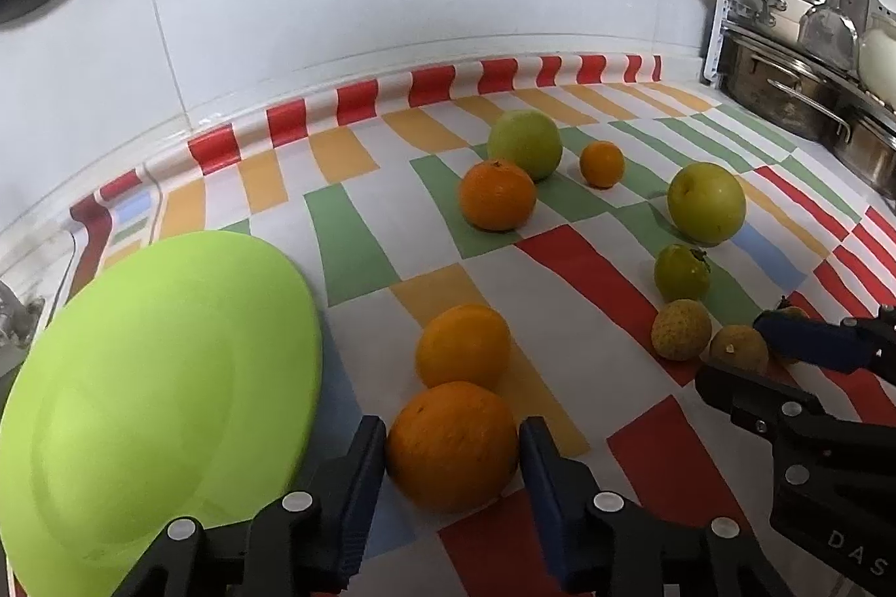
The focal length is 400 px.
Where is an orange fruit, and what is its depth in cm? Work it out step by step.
Position in the image: (454, 439)
Opposite edges: (386, 447), (517, 447)
Apparent span = 517 - 386 = 131 px
Actual span ~ 3.7 cm
Distance from the camera = focal length * actual span / apparent span = 400 * 3.7 / 131 = 11.3 cm
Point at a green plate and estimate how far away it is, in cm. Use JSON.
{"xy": [167, 395], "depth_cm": 14.8}
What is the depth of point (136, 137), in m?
0.250
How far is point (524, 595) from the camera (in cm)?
10.3
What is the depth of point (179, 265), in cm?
19.1
